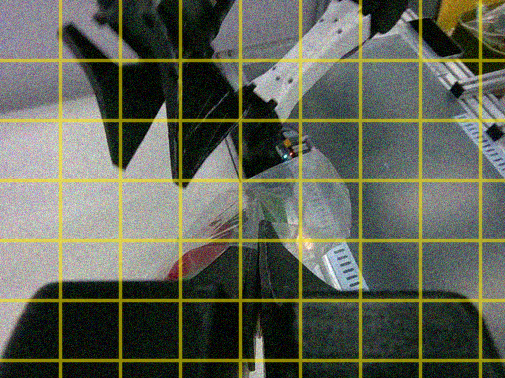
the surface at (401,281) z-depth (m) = 0.470
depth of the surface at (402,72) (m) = 0.704
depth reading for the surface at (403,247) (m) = 0.497
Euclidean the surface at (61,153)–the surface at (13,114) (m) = 0.157
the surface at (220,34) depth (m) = 0.695
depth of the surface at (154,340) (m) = 0.031
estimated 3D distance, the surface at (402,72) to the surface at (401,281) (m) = 0.488
